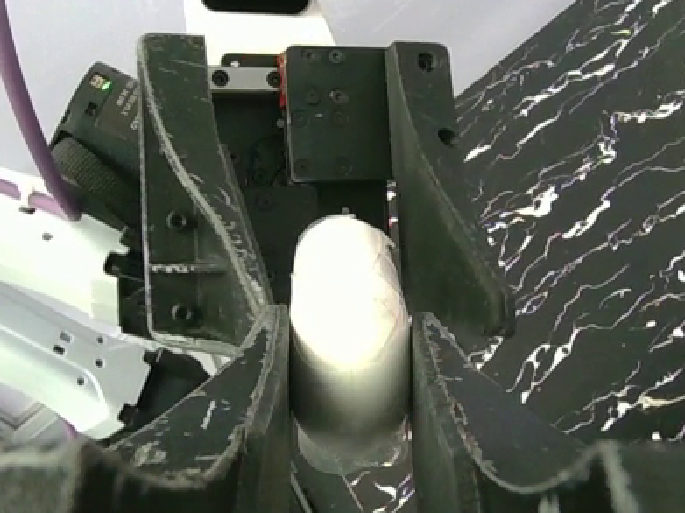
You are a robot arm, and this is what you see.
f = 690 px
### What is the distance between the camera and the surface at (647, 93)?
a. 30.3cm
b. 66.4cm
b.

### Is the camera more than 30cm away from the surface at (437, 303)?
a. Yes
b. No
b.

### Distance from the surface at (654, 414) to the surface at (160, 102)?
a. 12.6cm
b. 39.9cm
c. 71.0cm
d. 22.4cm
b.

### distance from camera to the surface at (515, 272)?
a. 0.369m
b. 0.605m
b.

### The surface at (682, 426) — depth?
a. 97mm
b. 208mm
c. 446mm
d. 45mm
c.

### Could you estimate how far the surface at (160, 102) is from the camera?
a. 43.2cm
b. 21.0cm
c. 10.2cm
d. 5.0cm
b.

